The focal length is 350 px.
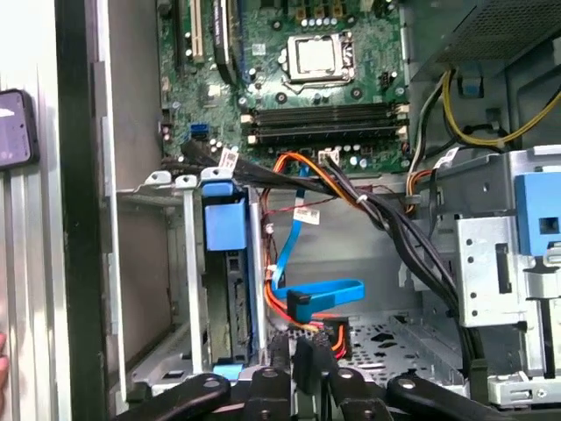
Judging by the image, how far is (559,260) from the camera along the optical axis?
7.54 inches

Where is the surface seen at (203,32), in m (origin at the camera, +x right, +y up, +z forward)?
(-0.075, 0.182, 0.344)

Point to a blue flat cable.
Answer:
[324,294]

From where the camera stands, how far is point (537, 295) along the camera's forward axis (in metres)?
0.191

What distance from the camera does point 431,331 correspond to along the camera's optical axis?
30.9cm

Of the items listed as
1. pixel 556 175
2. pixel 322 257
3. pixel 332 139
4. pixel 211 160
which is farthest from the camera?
pixel 322 257

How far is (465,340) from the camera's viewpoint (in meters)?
0.195

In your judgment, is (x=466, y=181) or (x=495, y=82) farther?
(x=495, y=82)

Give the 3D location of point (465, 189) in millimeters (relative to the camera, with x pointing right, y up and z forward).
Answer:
(132, 19, 246)

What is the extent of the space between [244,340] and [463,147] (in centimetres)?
23.6

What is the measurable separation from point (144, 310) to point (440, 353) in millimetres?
224

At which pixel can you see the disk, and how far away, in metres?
(230, 289), 0.205 metres

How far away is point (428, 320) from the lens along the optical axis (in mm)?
328

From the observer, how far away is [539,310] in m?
0.194

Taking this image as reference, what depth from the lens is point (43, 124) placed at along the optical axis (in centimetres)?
36.2

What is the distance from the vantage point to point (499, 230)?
0.195 meters

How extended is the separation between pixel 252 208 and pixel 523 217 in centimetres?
15.4

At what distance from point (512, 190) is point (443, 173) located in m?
0.073

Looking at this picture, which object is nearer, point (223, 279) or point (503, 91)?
point (223, 279)
